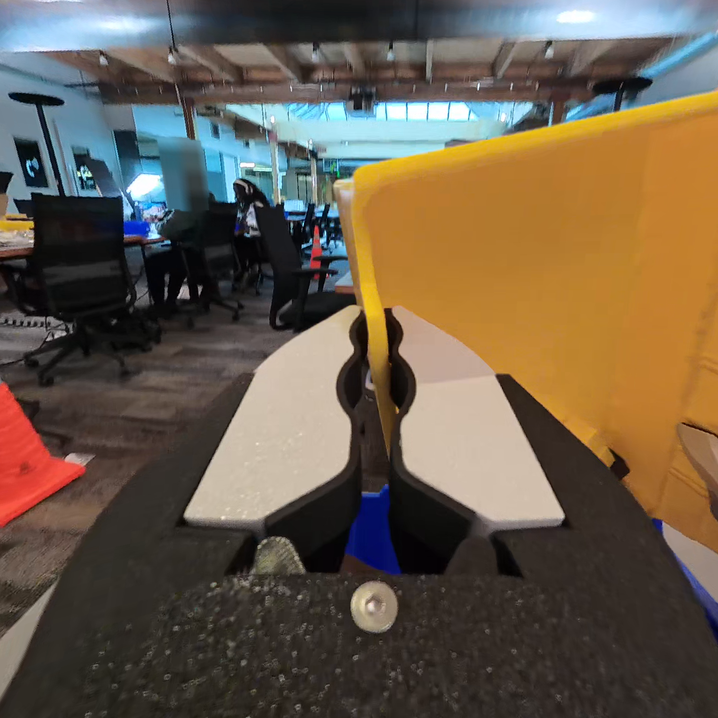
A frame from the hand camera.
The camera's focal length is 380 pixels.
> Pixel 254,265 is how far from the camera? [centimeters] Number only.
463.6
> Do you think pixel 31,594 or pixel 355,268 is closer to the camera?
pixel 355,268
> Range to pixel 272,504? [centimeters] Number only.
6.8
> What is the distance between the camera and pixel 22,276? [centimeters] Number only.
215.9
> Between pixel 212,246 and pixel 620,450, which is at greater depth?
pixel 212,246
> Give the 3D distance separating pixel 212,246 and pixel 31,594. [centimeters] Number only.
266.9
